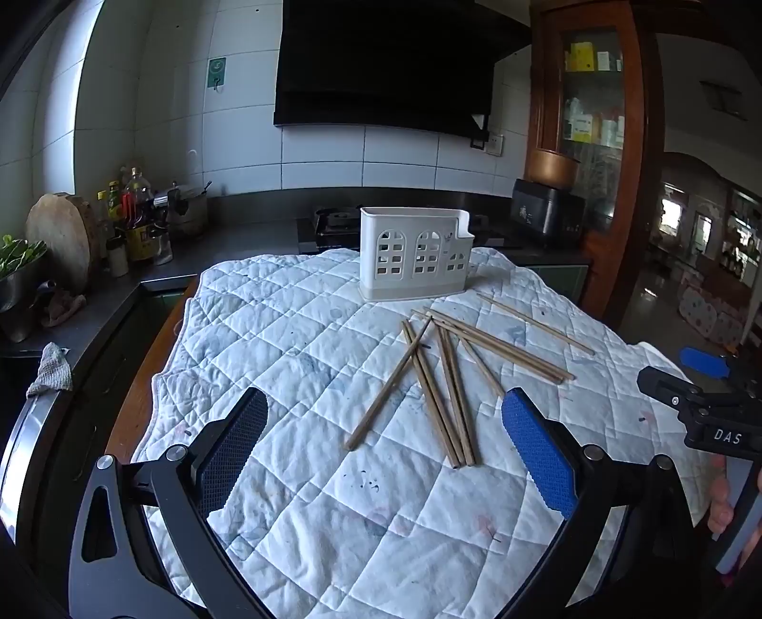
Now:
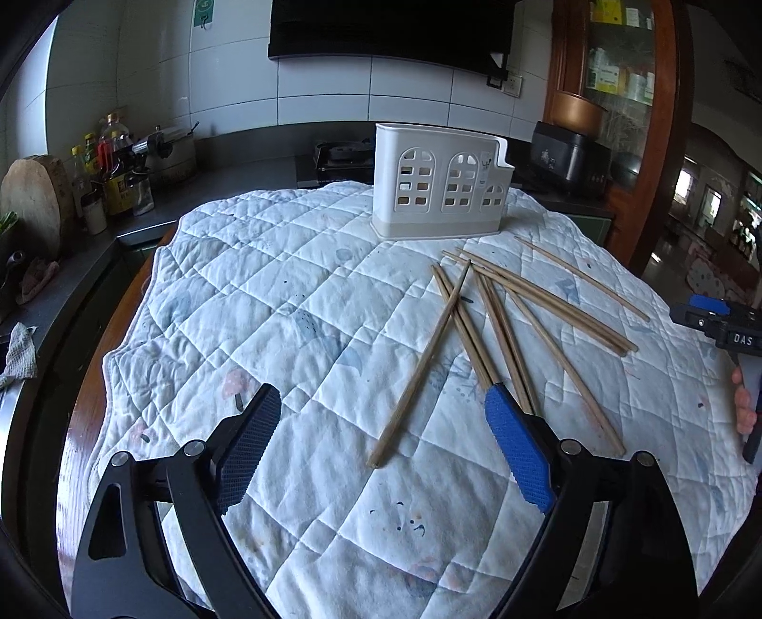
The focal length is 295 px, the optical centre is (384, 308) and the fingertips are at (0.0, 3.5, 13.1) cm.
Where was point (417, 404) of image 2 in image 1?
[380, 414]
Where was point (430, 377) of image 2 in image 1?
[390, 397]
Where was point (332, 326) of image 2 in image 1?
[325, 364]
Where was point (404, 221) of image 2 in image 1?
[383, 287]
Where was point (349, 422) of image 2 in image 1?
[334, 423]
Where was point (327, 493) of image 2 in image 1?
[317, 465]
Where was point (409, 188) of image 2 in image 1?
[386, 261]
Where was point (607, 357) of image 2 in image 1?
[541, 385]
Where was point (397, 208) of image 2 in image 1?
[377, 277]
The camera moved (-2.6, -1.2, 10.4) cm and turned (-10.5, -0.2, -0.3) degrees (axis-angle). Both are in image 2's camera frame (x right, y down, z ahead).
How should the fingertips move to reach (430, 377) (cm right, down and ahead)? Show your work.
In image 1: (390, 397)
Lens distortion: small
Without the rotation = (390, 397) rotated by (10.5, 0.2, 0.3) degrees = (390, 341)
Shift in x = 390 - 430 = -40 px
Pixels from centre = 390 - 384 = 6 px
Depth = (focal length * move right - pixels from centre * move ahead) / shift = (295 * (-2.6) - 6 * 10.4) / (-40) = (-767 - 62.4) / (-40) = -829.4 / (-40) = 20.7 cm
Right of the camera ~ 3.3 cm
Down from the camera ~ 5.0 cm
Offset = (right, down, depth) - fingertips = (3.3, 5.0, 20.7) - (0.0, 3.5, 13.1) = (3.3, 1.5, 7.6) cm
Between the fingers? no
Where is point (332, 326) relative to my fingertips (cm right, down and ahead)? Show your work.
In image 1: (325, 364)
Lens distortion: too large to triangulate
Estimated depth ~ 24.1 cm
Right of the camera = (x - centre x) * depth / focal length = (332 - 384) * 24.1 / 295 = -4.2 cm
Down from the camera = (y - centre y) * depth / focal length = (326 - 308) * 24.1 / 295 = 1.5 cm
Offset = (right, down, depth) - fingertips = (-4.2, 1.5, 24.1) - (0.0, 3.5, 13.1) = (-4.2, -2.0, 11.0) cm
Between the fingers? no
